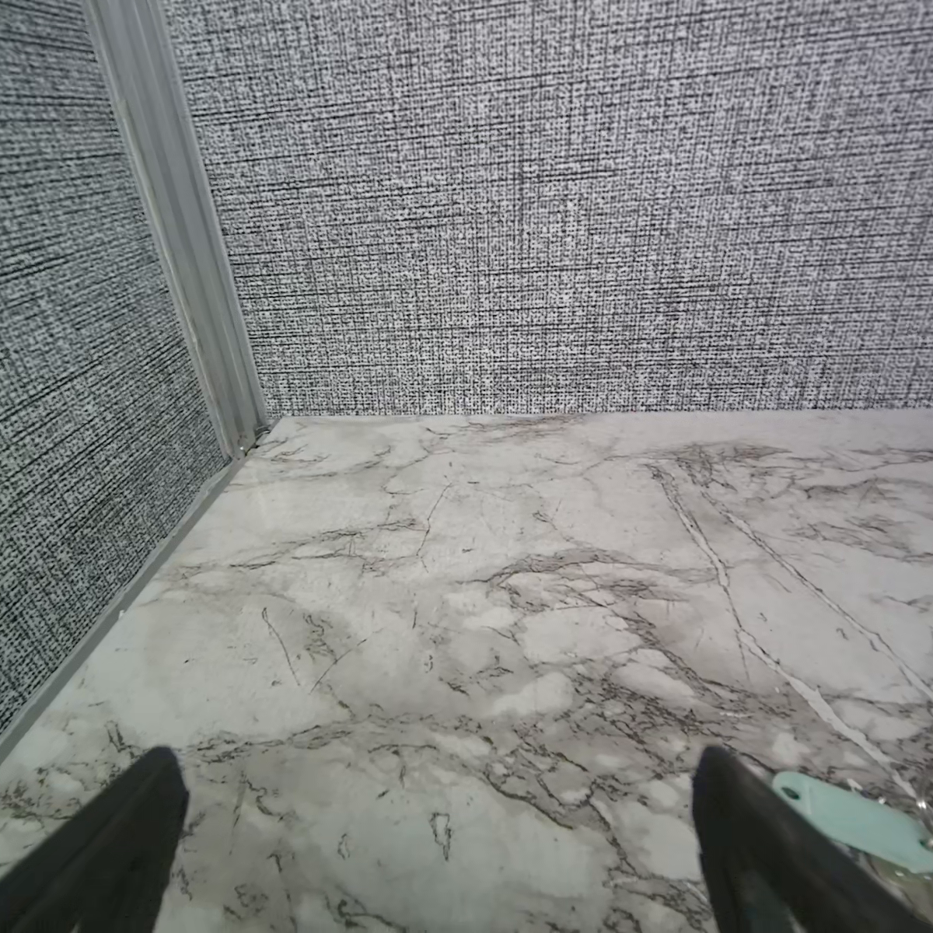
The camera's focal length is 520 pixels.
Input: How far forward along the gripper's axis does the pale teal tag at (850, 821) sit relative to the gripper's fingertips (mm)? A rough figure will do.
Output: about 56 mm
Input: What left/right and up/down correction puts the pale teal tag at (850, 821) dead ahead of the jaws (mm)? A rough figure will do.
Output: right by 157 mm / down by 105 mm
